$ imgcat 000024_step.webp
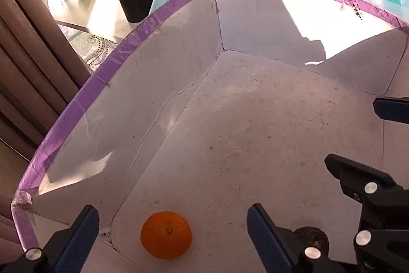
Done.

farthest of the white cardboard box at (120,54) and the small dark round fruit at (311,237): The white cardboard box
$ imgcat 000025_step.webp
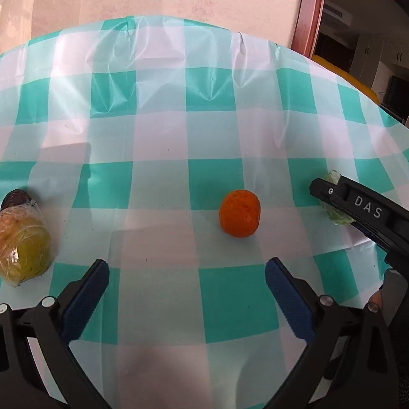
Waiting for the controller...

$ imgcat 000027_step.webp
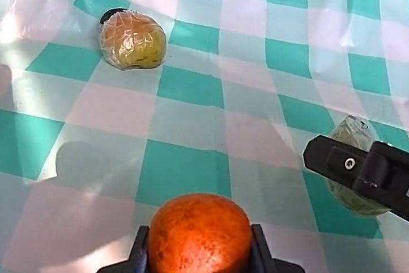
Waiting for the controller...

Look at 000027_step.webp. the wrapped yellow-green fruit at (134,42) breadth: 6.0 centimeters
